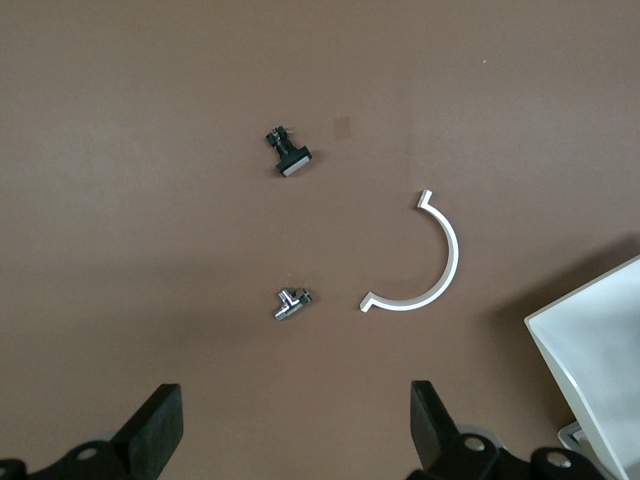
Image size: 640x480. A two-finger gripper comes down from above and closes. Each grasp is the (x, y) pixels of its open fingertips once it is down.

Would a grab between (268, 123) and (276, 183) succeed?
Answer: No

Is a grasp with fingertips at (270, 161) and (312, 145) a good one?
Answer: Yes

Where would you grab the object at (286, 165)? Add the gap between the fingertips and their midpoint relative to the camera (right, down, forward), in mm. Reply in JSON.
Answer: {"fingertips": [[272, 159], [301, 140]], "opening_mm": 49, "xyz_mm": [-51, -133, 544]}

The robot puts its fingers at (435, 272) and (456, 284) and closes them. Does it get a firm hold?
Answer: Yes

